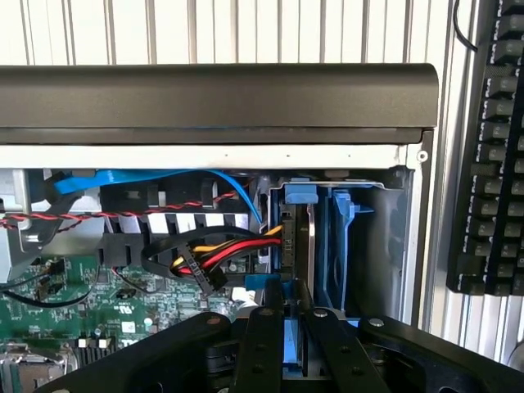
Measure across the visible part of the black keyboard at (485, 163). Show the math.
Actual size ≈ 22.8 cm
Edge pixels: (485, 43), (485, 293)
Size in pixels = 293 − 43 = 250 px
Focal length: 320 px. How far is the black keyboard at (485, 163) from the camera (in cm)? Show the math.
Distance = focal length × actual size / size in pixels = 320 × 22.8 / 250 = 29.2 cm
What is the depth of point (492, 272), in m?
0.30
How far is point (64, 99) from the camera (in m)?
0.15
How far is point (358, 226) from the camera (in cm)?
22.7
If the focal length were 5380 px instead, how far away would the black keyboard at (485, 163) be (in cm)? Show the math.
Distance = focal length × actual size / size in pixels = 5380 × 22.8 / 250 = 490.7 cm
